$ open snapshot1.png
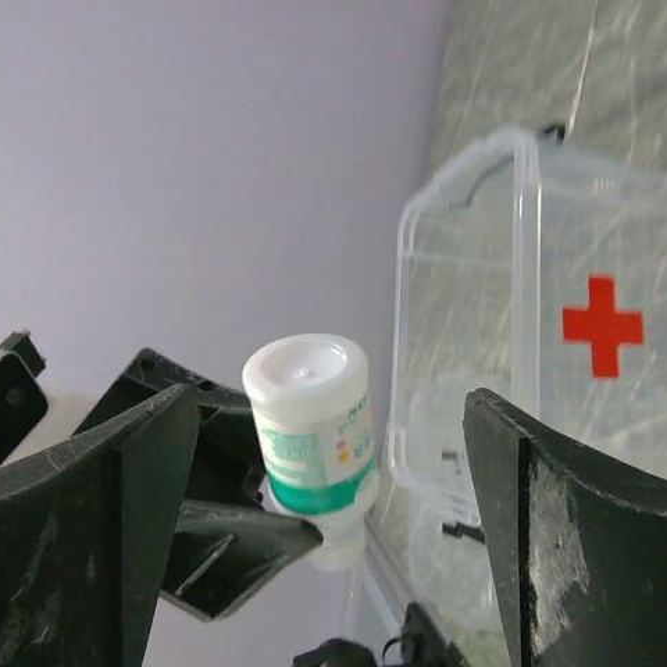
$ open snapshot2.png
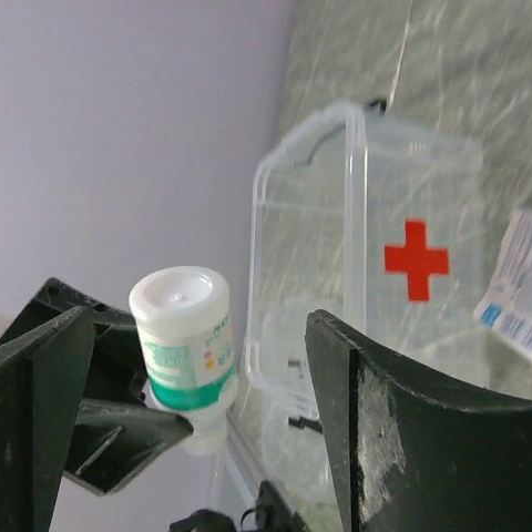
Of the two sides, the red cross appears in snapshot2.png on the right.
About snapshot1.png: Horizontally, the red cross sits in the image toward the right.
